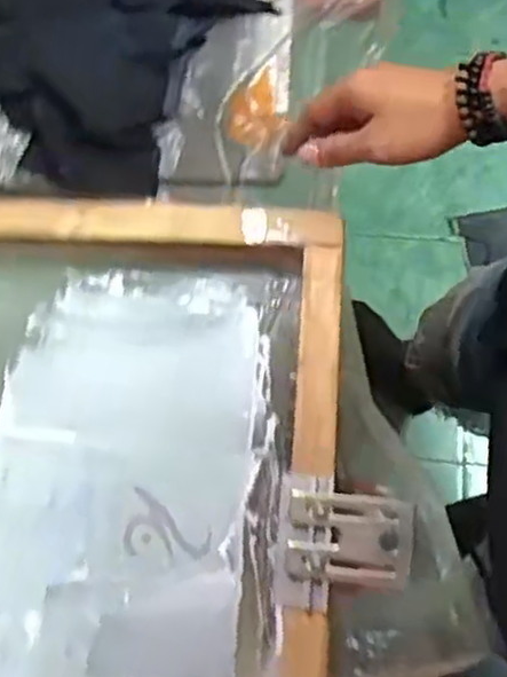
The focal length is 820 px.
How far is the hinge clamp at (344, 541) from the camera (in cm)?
52.2
